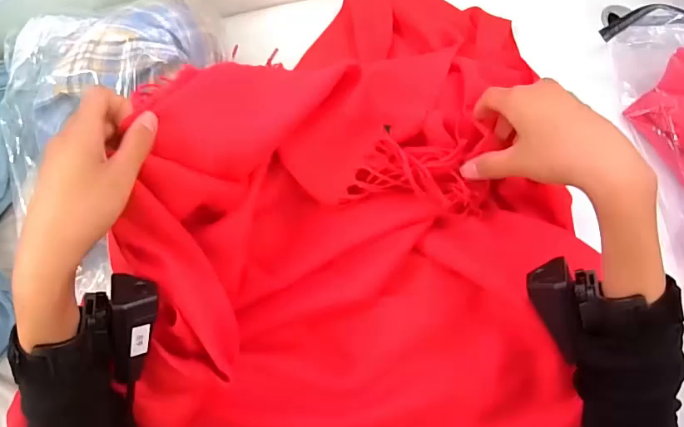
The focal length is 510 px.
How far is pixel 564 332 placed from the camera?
1.016 ft

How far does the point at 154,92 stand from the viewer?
306mm

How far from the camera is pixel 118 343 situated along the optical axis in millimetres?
278

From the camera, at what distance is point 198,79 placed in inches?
12.84

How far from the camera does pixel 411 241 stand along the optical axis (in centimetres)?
36.1

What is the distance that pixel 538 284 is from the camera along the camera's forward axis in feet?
1.011

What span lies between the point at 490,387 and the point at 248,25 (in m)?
0.398

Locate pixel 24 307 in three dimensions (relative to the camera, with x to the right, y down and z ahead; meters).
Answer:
(-0.165, 0.047, 0.227)

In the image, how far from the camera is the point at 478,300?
0.351 metres

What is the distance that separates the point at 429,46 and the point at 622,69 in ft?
0.648

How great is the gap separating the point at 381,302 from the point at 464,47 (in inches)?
8.87

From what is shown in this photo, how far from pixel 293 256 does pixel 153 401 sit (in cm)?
14.8

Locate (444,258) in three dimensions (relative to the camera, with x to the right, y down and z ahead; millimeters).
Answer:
(73, 31, 358)

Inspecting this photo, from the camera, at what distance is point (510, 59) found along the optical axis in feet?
1.447

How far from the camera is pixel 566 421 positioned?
1.114ft

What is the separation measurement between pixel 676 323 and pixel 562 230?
0.124 metres

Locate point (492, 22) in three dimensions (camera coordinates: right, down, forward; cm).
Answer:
(14.8, -18.4, 45.6)

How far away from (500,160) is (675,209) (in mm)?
199
